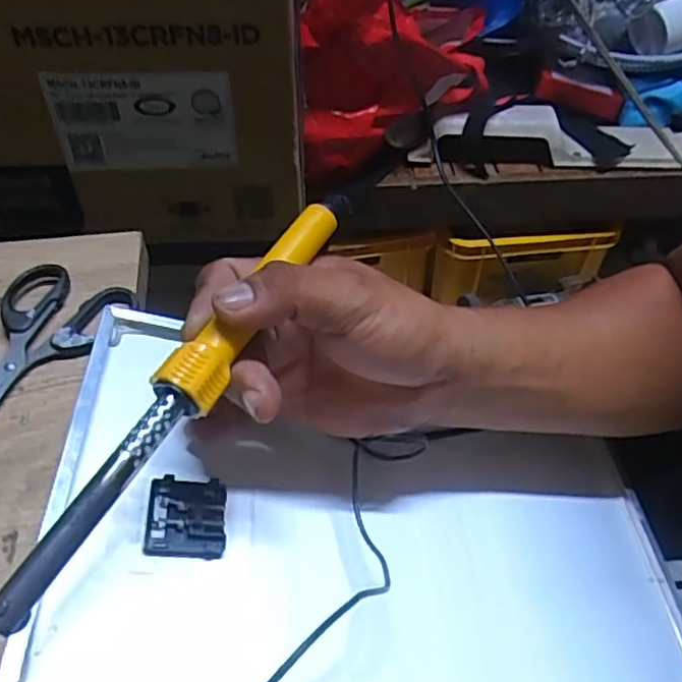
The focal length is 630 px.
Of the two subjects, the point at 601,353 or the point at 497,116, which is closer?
the point at 601,353

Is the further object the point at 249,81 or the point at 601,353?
the point at 249,81

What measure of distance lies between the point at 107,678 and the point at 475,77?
0.974 m

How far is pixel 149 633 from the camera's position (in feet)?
0.898

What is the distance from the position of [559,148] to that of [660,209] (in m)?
0.242

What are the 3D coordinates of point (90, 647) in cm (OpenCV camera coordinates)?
(-9.7, 11.8, 26.2)

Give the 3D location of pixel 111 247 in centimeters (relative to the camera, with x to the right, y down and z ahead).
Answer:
(-15.2, -6.3, 42.3)

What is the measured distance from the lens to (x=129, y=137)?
540mm

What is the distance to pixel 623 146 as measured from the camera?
106.6 centimetres

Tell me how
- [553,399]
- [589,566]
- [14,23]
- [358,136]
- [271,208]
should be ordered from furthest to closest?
1. [358,136]
2. [271,208]
3. [14,23]
4. [589,566]
5. [553,399]

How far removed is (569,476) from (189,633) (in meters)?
0.258

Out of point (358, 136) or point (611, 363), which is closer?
point (611, 363)

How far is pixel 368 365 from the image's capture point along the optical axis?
0.288m

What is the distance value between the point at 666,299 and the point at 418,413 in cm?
18.3

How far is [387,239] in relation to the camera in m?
1.152

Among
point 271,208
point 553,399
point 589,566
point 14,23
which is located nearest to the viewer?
point 553,399

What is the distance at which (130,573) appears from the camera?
0.931 feet

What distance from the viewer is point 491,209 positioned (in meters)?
1.081

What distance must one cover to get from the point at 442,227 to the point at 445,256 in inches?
3.53

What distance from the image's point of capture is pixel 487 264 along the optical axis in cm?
119.2

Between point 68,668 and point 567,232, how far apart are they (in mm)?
1095

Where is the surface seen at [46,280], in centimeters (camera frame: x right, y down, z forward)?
(-18.1, -3.8, 39.5)

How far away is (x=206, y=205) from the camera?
0.603m
